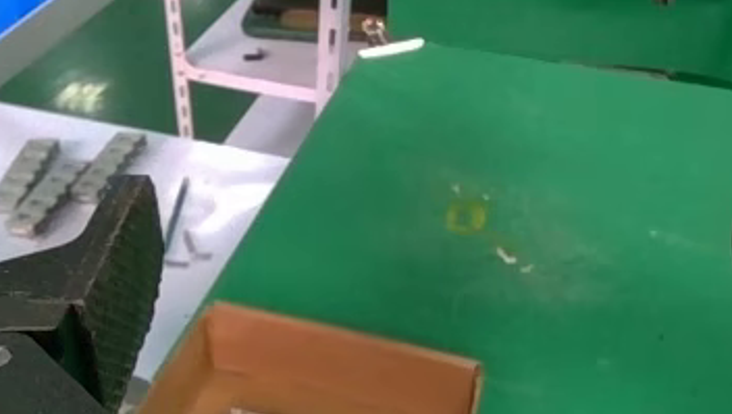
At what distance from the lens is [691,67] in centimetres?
140.2

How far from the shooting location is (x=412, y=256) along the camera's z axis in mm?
698

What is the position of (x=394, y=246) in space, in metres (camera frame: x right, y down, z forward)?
(0.022, 0.030, 0.706)

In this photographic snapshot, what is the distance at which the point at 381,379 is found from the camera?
1.866ft

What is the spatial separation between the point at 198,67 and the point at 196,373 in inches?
49.94

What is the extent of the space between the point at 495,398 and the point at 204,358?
0.19 m

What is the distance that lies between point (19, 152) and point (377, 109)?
15.43 inches

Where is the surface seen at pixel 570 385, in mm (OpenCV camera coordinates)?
(135, 117, 603)

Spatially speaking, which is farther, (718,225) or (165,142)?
(165,142)

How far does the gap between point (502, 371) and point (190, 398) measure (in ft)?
0.67

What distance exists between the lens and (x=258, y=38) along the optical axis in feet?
6.21

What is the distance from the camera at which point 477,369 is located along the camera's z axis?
543 millimetres

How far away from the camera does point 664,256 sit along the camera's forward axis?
70.4 centimetres

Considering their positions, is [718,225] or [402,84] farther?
[402,84]

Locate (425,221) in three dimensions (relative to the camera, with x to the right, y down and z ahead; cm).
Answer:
(4.8, 1.1, 73.2)

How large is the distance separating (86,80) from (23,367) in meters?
2.18

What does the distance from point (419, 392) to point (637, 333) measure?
178mm

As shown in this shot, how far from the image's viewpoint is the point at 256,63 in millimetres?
1803

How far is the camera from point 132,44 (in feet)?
7.62

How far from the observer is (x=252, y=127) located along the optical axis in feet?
6.63
